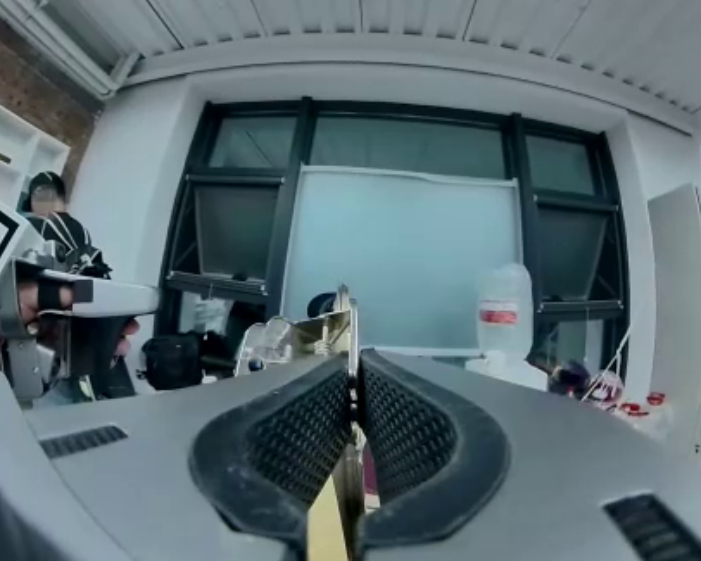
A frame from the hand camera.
Depth reading at the spot at x=323, y=71? Roughly is fine. Use a full sentence.
=> The distance between the lens and the spot at x=323, y=71 is 5 feet.
Estimate depth: the spot at x=555, y=14. Roughly is fine. Use a full sentence.
=> Along the camera's viewing axis, the spot at x=555, y=14 is 3 feet out.
Give me the direct distance from the spot at x=380, y=249 to the spot at x=444, y=157. Roughly is fine. Use a full sentence.
=> As the crow flies, the spot at x=380, y=249 to the spot at x=444, y=157 is 3 feet.
